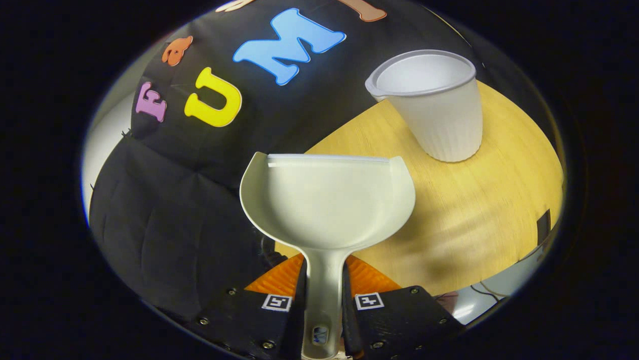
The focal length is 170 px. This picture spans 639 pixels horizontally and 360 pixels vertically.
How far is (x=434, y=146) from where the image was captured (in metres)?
0.27

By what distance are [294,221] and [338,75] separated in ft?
2.01

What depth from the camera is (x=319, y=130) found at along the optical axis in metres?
0.71

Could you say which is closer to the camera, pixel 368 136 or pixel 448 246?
pixel 448 246

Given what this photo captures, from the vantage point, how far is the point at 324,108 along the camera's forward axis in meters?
0.62

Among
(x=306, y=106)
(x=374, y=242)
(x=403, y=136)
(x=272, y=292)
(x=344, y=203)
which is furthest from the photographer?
(x=306, y=106)

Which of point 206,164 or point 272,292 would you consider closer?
point 272,292

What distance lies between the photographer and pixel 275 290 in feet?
0.25

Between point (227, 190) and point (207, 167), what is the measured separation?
0.710 ft

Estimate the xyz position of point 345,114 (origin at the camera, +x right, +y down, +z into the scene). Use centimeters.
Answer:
(11.2, -32.7, 65.0)

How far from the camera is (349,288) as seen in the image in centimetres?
7.8

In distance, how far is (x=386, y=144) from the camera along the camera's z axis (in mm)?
477

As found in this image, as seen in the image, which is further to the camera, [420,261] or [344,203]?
[420,261]

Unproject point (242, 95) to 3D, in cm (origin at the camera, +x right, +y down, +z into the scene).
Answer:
(-32.8, -41.0, 54.5)

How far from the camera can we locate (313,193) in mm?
182

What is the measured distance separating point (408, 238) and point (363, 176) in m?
0.25

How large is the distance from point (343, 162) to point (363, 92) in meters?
0.55

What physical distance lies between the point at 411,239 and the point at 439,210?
0.10 m

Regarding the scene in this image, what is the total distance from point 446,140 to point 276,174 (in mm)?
307

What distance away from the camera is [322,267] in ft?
0.35

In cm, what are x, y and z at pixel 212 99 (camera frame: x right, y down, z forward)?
(-49.3, -42.4, 52.8)

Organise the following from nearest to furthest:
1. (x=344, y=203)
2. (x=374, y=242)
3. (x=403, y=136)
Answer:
(x=374, y=242)
(x=344, y=203)
(x=403, y=136)

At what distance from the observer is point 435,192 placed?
308 mm
